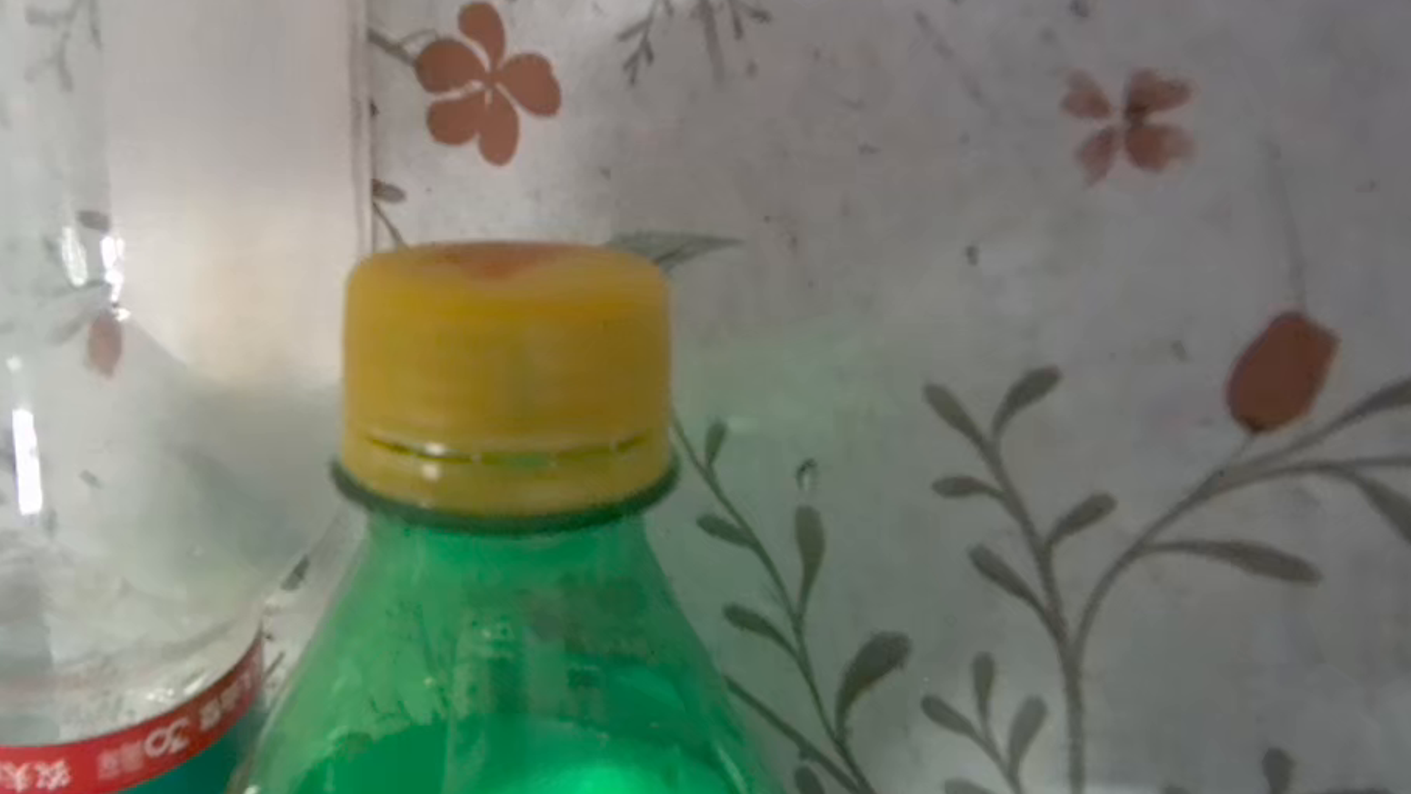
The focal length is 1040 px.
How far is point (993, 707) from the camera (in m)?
0.11
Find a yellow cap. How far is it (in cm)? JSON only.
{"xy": [507, 364], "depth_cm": 8.3}
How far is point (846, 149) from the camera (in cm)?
10.9
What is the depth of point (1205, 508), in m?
0.10
